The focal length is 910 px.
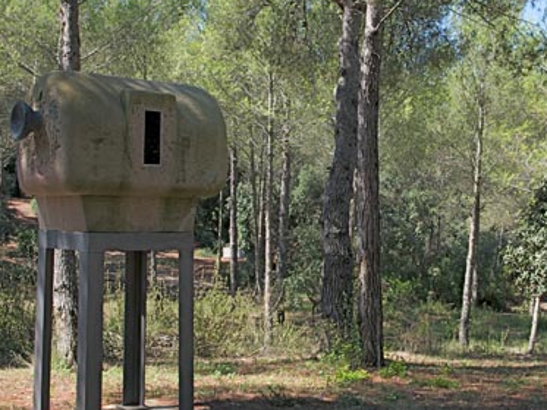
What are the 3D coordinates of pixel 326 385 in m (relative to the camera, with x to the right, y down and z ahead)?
(0.60, 2.01, 10.20)

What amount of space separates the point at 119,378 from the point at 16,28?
10431mm

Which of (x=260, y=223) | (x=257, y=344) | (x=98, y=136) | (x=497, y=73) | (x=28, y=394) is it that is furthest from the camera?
(x=260, y=223)

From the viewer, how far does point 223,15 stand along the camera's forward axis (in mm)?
17085

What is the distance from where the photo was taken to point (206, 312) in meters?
13.0

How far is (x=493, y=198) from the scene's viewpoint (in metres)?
22.3

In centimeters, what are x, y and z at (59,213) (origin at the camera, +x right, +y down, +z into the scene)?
(-170, 6, 756)

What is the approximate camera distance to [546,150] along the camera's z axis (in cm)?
1878

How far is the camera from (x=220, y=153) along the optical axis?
7.68m

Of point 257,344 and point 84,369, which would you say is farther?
point 257,344

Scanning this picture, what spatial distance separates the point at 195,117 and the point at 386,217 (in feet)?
70.5

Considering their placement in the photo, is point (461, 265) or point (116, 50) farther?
point (461, 265)

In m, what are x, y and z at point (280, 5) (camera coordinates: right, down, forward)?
(0.12, -3.27, 14.77)

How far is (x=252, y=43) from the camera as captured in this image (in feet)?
51.2

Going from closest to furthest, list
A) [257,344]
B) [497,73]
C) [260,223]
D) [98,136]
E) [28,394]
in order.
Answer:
[98,136] → [28,394] → [257,344] → [497,73] → [260,223]

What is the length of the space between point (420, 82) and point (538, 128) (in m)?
2.93

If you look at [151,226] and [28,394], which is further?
[28,394]

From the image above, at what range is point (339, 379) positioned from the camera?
411 inches

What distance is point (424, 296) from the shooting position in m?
28.9

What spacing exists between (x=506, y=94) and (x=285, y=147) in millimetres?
4907

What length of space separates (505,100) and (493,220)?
6500 millimetres

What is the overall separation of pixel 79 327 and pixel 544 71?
8.17 meters

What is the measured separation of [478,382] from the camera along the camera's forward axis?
1100 cm
